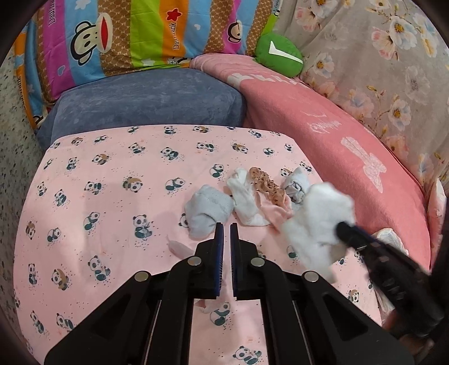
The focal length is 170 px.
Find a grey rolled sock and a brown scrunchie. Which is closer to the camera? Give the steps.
Grey rolled sock: at (209, 209), depth ≈ 20.9 cm
Brown scrunchie: at (263, 182), depth ≈ 27.5 cm
Depths: 20.9 < 27.5
Closer to the camera: grey rolled sock
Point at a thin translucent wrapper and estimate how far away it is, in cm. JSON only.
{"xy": [179, 247], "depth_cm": 20.5}
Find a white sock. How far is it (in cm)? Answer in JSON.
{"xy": [247, 196], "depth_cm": 24.9}
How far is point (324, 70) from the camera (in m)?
0.796
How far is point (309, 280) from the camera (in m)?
0.063
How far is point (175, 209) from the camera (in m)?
0.240
